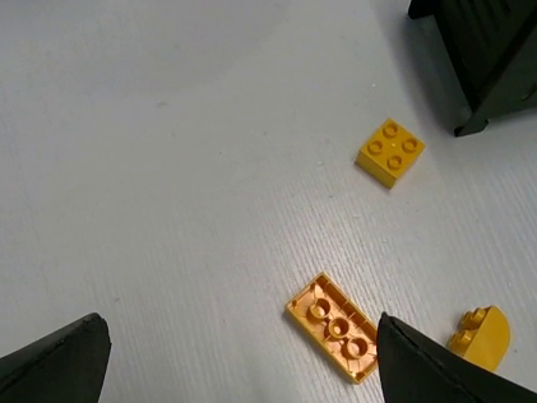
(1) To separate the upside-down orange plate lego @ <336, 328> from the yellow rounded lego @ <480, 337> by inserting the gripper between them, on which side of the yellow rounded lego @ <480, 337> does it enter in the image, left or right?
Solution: left
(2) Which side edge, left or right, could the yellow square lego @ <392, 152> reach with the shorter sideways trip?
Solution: right
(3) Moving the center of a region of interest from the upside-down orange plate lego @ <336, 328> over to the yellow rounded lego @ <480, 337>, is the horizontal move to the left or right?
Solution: right
